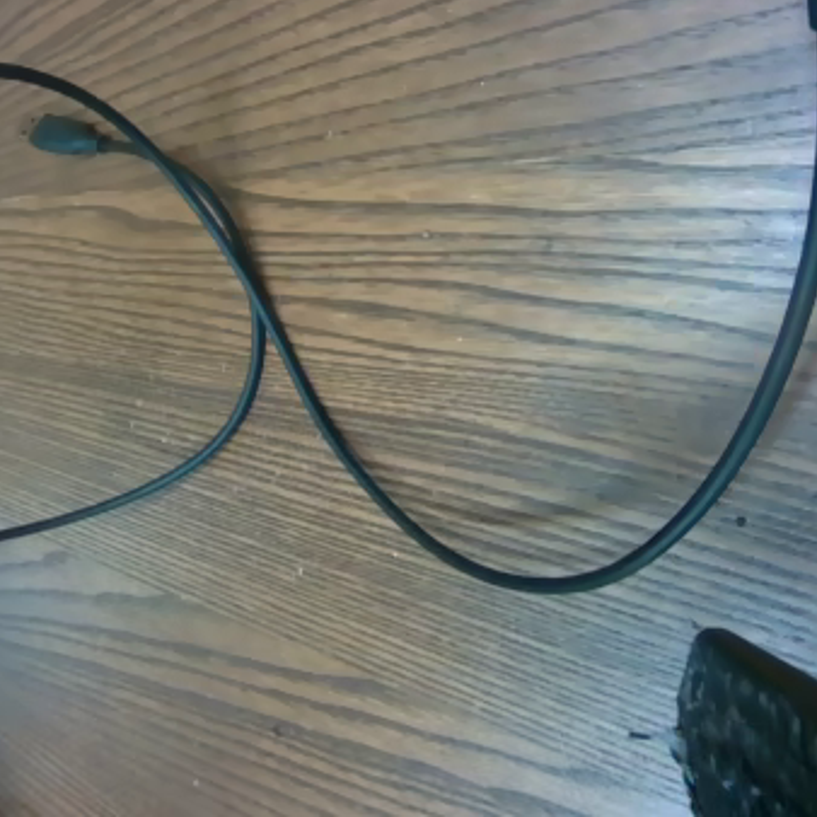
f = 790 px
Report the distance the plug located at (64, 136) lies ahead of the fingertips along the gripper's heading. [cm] about 25.5 cm
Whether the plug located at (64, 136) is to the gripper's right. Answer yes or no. no
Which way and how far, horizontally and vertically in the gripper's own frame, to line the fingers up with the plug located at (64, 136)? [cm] left 10.6 cm, up 2.9 cm
